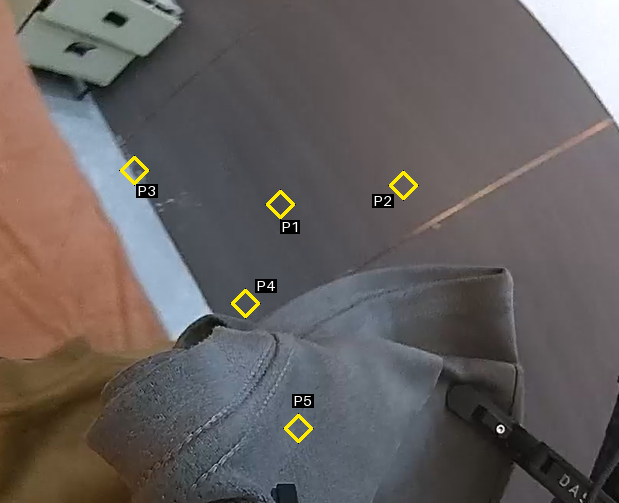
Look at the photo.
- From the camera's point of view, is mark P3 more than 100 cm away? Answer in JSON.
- {"answer": true}
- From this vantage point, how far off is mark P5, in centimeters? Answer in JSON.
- {"answer_cm": 11.6}
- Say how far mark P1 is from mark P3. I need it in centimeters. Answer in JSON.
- {"answer_cm": 45.5}
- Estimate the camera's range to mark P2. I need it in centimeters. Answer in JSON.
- {"answer_cm": 107.0}
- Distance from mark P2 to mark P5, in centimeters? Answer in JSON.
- {"answer_cm": 99.8}
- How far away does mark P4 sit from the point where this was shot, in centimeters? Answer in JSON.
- {"answer_cm": 118.9}
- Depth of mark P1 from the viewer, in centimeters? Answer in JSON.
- {"answer_cm": 116.6}
